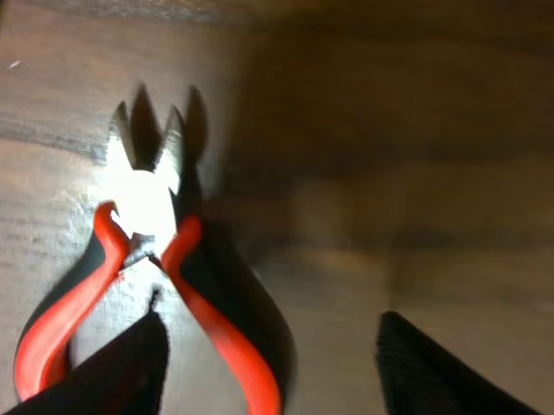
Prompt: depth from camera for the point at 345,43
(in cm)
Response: 7.6 centimeters.

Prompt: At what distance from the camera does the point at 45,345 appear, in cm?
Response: 9.6 centimeters.

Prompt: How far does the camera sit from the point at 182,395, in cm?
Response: 12.2 centimeters.

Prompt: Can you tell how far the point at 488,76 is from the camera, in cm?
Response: 7.8 centimeters.

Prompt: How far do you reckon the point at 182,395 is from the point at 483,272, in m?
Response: 0.099 meters.

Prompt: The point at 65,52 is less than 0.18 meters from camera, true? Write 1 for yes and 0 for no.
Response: 1

